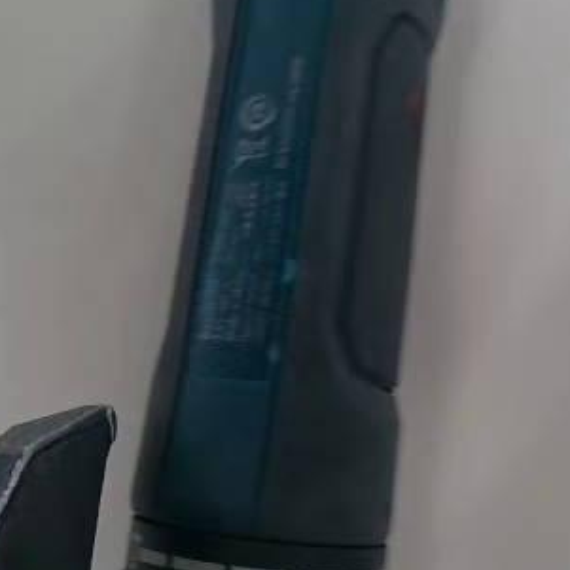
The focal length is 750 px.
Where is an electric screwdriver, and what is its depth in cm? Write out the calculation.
Location: (269, 436)
Edge pixels: (170, 312), (400, 336)
Apparent size = √((400 − 170)² + (336 − 312)²) = 231 px
Physical size ≈ 3.1 cm
Distance from the camera = focal length × physical size / apparent size = 750 × 3.1 / 231 = 10.1 cm
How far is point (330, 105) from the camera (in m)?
0.10
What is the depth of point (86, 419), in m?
0.10
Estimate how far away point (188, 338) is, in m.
0.10
